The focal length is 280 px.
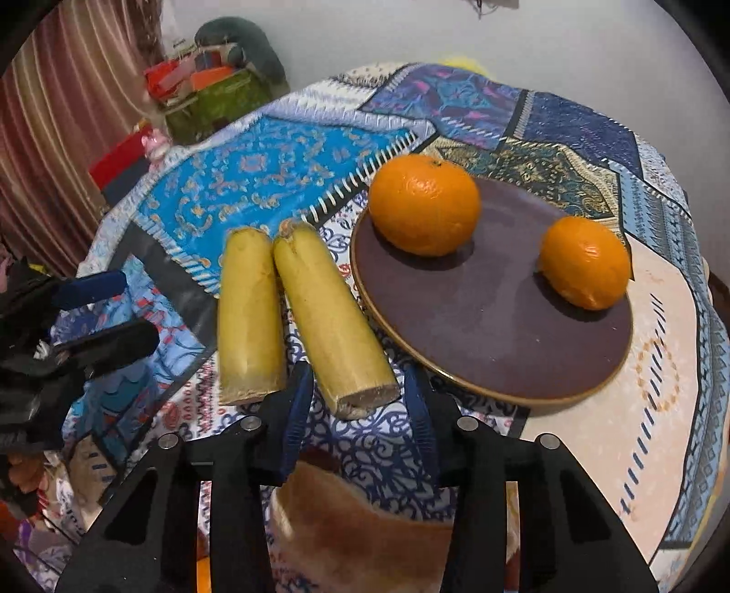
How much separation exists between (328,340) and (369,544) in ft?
0.299

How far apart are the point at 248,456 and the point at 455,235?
138 millimetres

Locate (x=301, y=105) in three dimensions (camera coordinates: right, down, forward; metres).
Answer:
(-0.083, -0.300, 0.348)

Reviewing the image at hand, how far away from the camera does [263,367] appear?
121mm

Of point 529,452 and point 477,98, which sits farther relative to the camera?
point 477,98

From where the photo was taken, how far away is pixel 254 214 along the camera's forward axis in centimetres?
22.2

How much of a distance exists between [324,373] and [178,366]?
0.336 ft

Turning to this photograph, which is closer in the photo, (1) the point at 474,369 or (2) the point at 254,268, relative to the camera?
(1) the point at 474,369

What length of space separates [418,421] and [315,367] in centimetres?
5.3

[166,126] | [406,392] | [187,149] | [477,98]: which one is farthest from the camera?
[166,126]

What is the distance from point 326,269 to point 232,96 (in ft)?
4.735

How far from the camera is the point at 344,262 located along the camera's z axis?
17.9cm

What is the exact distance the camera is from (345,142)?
0.935 feet

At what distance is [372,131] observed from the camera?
293mm

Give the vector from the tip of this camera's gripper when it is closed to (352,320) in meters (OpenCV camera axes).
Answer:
(-0.003, -0.028, 0.001)

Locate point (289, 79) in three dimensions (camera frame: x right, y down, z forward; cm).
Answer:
(-35.6, -118.0, 112.1)

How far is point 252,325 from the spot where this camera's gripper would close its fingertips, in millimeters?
58

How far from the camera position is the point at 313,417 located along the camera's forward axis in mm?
131

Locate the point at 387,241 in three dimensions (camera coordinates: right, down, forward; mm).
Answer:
(19, -38, 173)

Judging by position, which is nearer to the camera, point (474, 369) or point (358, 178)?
point (474, 369)

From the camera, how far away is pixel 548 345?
126 mm

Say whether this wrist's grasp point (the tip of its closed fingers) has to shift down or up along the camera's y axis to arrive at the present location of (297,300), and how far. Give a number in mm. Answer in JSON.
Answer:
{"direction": "up", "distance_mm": 37}

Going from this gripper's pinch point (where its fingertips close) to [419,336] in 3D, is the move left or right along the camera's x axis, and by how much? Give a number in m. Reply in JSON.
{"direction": "right", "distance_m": 0.027}

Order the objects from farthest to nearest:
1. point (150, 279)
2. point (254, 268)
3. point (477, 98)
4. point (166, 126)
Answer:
point (166, 126), point (477, 98), point (150, 279), point (254, 268)

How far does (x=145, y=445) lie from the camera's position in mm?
119

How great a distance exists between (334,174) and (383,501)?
0.755 ft

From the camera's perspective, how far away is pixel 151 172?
0.262 metres
